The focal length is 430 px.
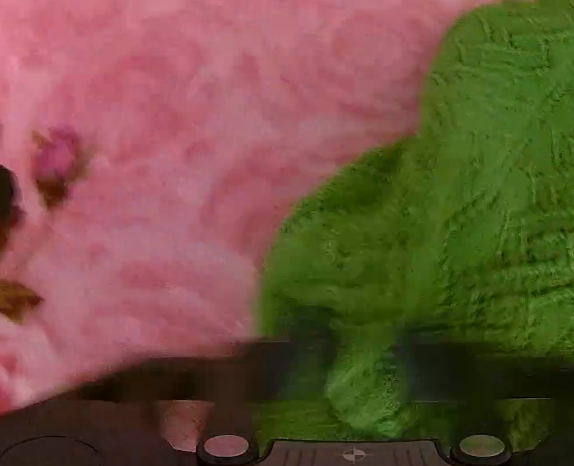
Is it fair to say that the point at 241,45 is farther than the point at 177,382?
Yes

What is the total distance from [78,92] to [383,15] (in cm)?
21.1

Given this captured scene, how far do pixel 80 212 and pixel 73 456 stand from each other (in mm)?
189

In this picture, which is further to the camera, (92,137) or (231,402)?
(92,137)

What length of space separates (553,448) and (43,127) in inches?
11.37

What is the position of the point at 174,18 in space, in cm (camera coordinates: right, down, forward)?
(-8.3, -14.5, 26.5)

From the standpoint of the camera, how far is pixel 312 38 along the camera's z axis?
256 mm

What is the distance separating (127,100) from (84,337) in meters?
0.138

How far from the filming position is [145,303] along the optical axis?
0.201 metres

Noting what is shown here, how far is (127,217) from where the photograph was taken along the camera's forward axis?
0.216 m

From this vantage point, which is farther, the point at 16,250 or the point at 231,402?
the point at 16,250

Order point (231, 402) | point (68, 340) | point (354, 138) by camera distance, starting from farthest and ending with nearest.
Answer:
point (354, 138)
point (68, 340)
point (231, 402)

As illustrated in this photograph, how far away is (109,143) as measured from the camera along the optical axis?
0.759ft

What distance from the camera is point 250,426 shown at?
64mm

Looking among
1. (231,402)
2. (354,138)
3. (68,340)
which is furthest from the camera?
(354,138)

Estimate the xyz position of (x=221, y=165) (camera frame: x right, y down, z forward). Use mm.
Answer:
(-35, -35, 225)

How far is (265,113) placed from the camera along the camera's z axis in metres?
0.235

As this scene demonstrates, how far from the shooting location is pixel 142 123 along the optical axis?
23.5 cm

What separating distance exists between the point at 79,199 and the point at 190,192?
6.6 cm

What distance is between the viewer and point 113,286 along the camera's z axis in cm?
20.4

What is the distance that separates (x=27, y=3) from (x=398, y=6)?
30.9cm

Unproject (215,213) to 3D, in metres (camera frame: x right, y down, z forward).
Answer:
(-0.037, -0.010, 0.216)

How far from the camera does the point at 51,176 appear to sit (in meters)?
0.227
